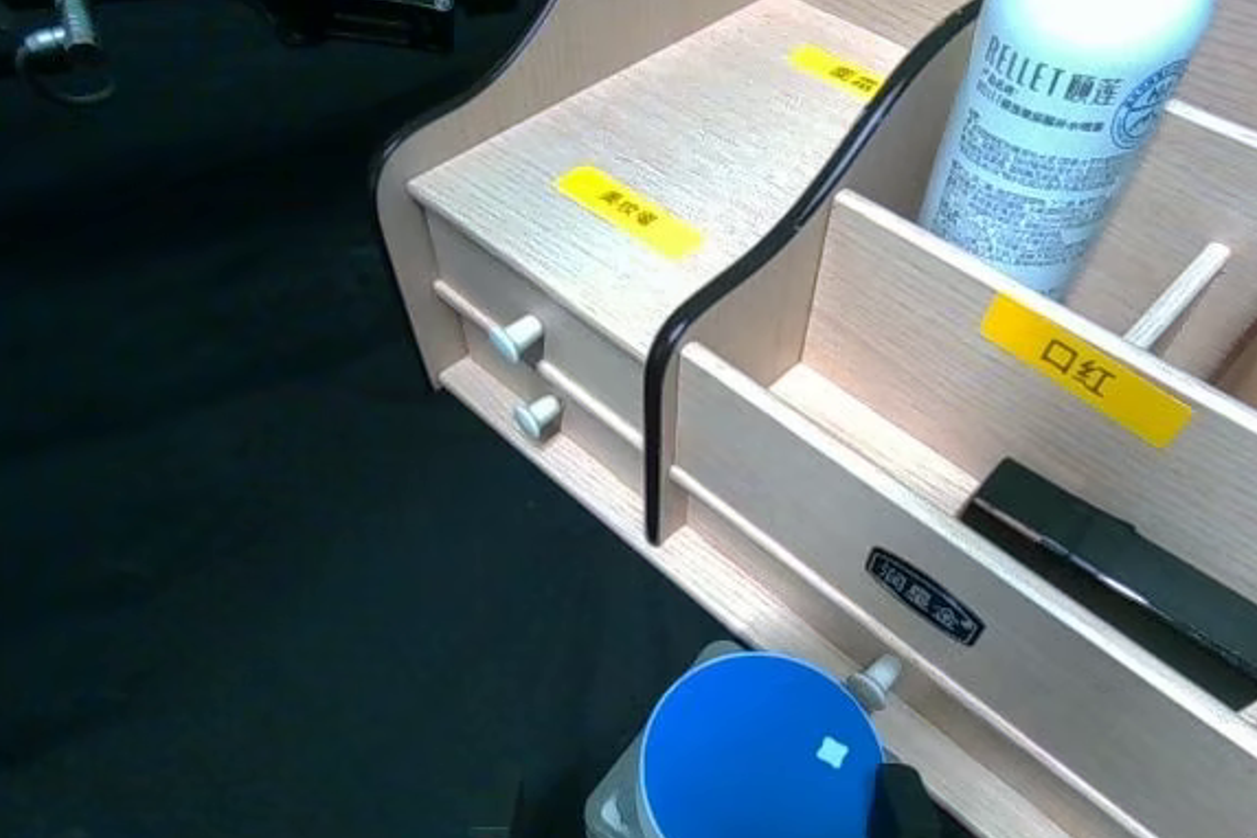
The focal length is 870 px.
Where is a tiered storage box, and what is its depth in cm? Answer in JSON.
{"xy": [931, 428], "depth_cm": 24.0}
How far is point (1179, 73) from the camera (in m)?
0.17
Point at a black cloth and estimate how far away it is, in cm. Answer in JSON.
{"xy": [185, 540], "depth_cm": 28.2}
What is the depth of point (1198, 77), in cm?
24.3
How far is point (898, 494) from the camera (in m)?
0.18
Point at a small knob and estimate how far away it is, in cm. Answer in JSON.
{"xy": [876, 681], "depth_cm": 22.9}
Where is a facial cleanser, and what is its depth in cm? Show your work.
Position in the image: (1060, 145)
Edge pixels: (967, 66), (1141, 149)
Size in pixels = √((1141 - 967)² + (149 - 66)²) = 193 px
Real size ≈ 4.2 cm
Depth = focal length · real size / size in pixels = 870 · 4.2 / 193 = 18.9 cm
